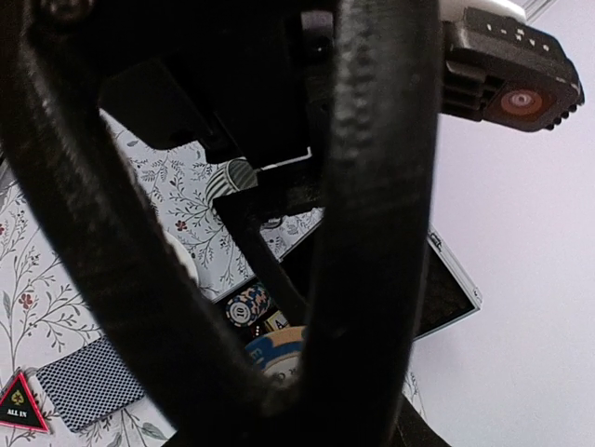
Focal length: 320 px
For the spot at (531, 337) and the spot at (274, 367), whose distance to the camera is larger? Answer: the spot at (531, 337)
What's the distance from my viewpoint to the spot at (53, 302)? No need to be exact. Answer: approximately 25 cm
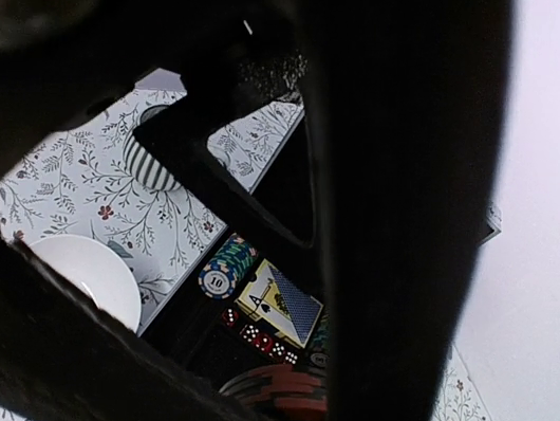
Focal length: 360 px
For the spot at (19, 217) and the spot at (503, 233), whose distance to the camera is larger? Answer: the spot at (503, 233)
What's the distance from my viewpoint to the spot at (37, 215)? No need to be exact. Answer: approximately 33 cm
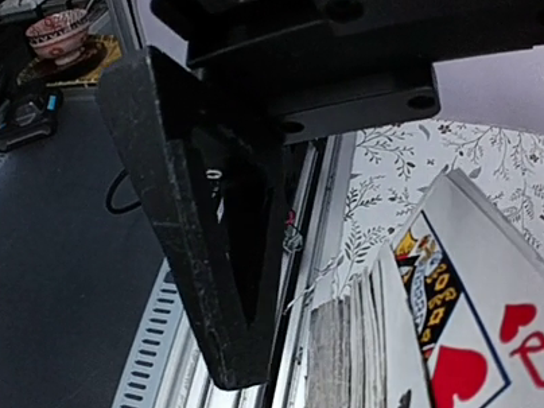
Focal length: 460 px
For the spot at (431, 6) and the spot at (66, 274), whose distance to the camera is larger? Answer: the spot at (66, 274)
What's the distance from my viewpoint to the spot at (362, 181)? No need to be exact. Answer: approximately 51 cm
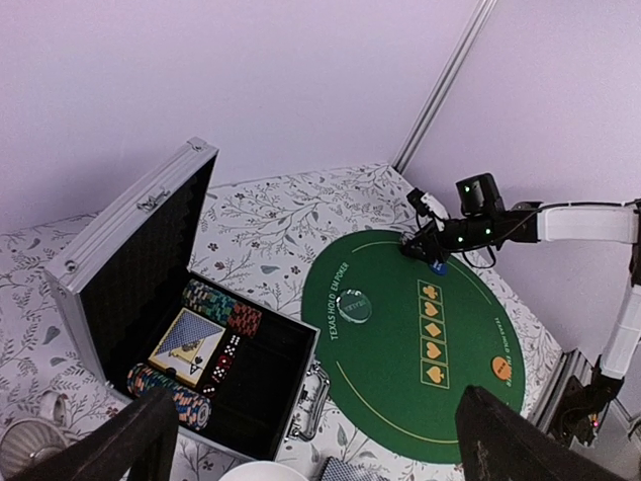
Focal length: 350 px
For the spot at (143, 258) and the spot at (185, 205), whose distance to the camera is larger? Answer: the spot at (185, 205)
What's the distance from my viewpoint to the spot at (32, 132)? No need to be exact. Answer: approximately 34 cm
